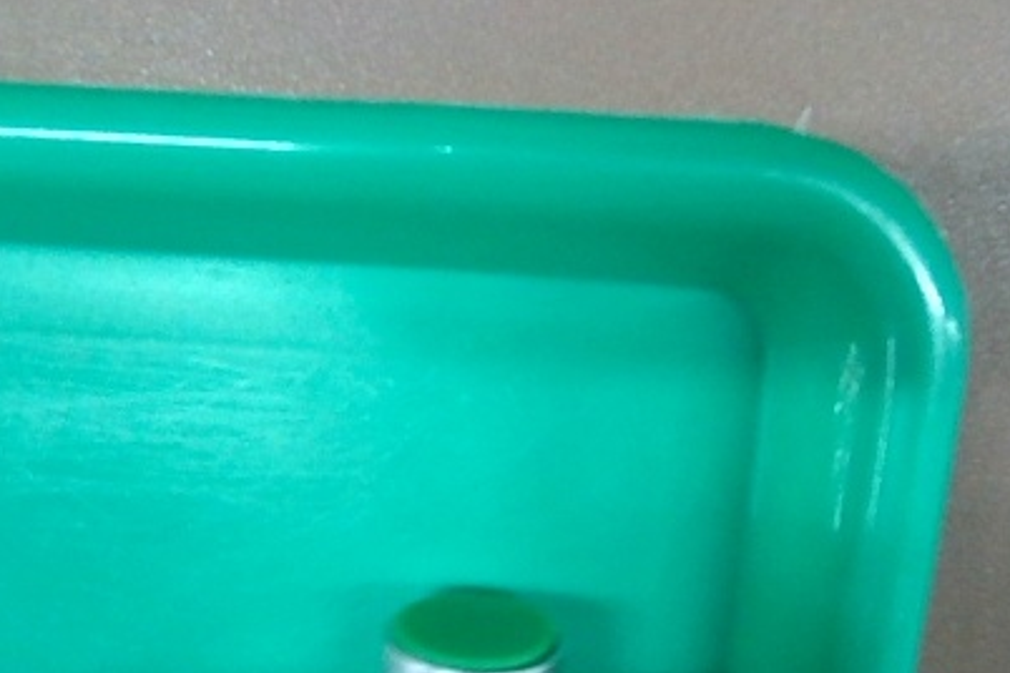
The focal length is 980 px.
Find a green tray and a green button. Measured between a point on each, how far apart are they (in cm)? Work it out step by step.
Green tray: pixel (121, 393), depth ≈ 15.2 cm
Green button: pixel (461, 626), depth ≈ 14.5 cm
Gap across the image ≈ 6.4 cm
Depth gap = 15.2 − 14.5 = 0.7 cm
Total distance = √(gap across the image² + depth gap²) = √(6.4² + 0.7²) = 6.4 cm
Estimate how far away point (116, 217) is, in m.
0.134
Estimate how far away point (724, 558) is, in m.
0.153
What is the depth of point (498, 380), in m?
0.149
